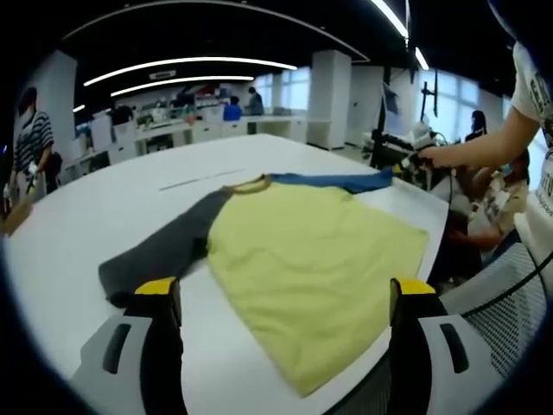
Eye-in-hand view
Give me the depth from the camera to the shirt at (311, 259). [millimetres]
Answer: 258mm
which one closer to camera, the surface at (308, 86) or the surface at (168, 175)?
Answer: the surface at (168, 175)
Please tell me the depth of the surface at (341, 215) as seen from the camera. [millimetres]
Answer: 363mm
